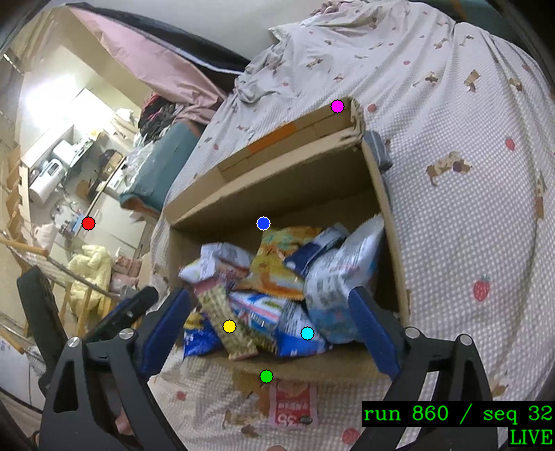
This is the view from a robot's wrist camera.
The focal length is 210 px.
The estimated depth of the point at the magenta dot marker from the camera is 0.278 m.
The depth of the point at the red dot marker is 1.799 m.
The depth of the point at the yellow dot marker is 0.198 m.
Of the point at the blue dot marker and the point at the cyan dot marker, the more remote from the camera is the point at the blue dot marker.
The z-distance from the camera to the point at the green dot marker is 0.225 m.
